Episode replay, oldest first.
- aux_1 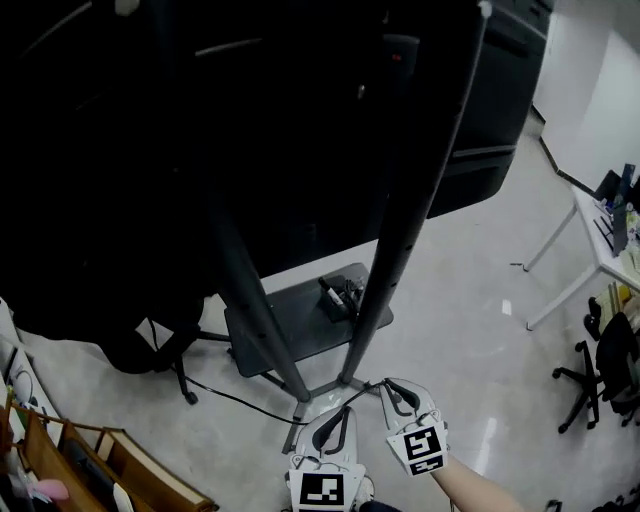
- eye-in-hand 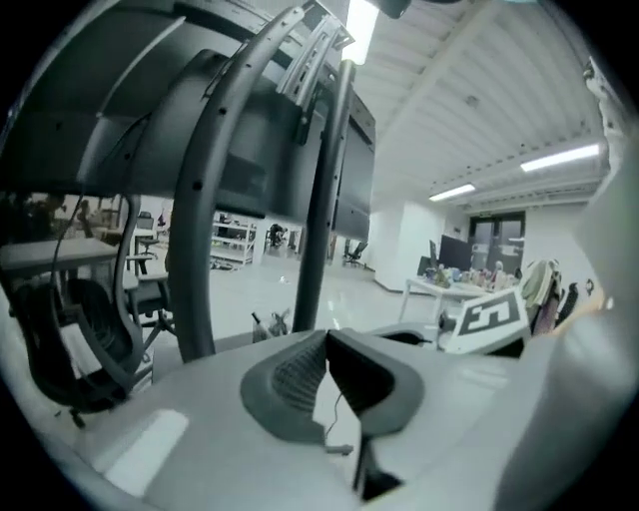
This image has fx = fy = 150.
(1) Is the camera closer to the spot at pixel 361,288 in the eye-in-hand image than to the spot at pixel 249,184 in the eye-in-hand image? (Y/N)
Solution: N
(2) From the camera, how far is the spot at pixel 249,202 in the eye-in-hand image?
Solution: 0.24 m
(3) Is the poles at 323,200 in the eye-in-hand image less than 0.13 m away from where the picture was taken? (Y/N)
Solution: N
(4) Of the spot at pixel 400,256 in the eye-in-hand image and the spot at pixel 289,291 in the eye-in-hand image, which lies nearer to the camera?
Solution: The spot at pixel 289,291 in the eye-in-hand image
